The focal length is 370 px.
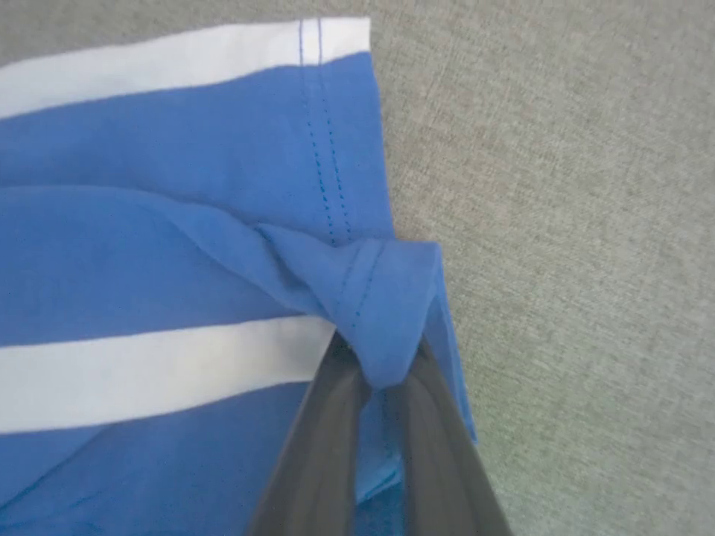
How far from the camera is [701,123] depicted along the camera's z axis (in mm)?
120

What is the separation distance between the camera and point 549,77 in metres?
0.120

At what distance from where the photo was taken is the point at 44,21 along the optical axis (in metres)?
0.119

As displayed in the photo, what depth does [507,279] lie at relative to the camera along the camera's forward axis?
0.378 feet

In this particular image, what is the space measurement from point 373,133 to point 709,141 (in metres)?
0.116

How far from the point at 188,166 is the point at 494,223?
9.5 centimetres

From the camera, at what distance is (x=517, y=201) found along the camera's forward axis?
11.7 cm

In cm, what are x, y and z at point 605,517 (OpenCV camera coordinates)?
(7.9, 7.9, 11.2)

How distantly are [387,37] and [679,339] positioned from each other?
5.40 inches

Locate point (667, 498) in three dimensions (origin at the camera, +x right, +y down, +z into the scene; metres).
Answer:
(0.100, 0.075, 0.113)

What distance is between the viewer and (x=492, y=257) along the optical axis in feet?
0.380

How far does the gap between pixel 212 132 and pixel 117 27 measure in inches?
2.11

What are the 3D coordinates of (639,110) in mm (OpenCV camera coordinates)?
(96, -53, 119)

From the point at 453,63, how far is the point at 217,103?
7.7 cm

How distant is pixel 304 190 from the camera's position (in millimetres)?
108

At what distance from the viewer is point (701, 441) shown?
0.372ft

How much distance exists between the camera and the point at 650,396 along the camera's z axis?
0.114 metres

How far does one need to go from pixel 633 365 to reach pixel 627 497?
0.042 m
